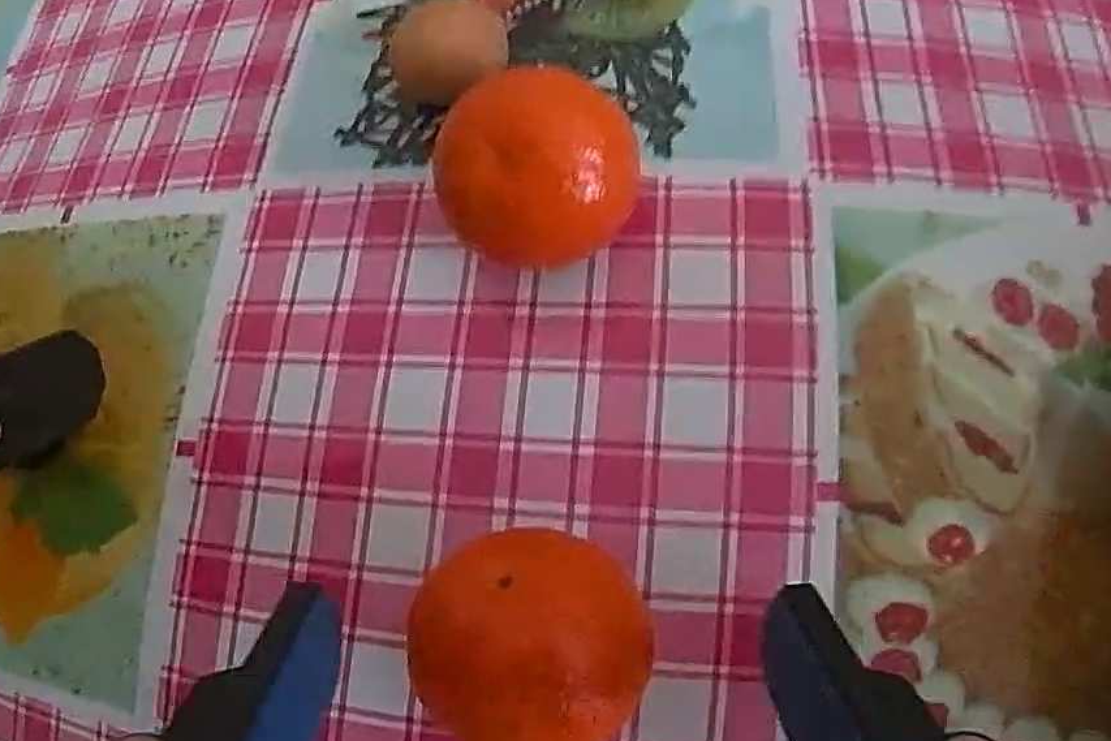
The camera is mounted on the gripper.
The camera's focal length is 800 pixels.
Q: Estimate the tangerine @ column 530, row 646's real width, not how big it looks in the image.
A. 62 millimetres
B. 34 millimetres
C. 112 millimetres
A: B
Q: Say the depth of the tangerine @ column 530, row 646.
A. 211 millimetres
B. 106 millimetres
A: B
